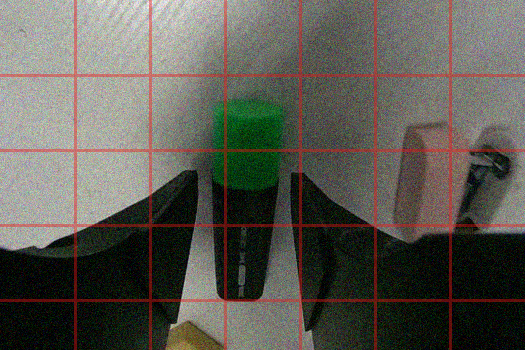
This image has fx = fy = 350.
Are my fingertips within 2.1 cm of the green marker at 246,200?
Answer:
yes
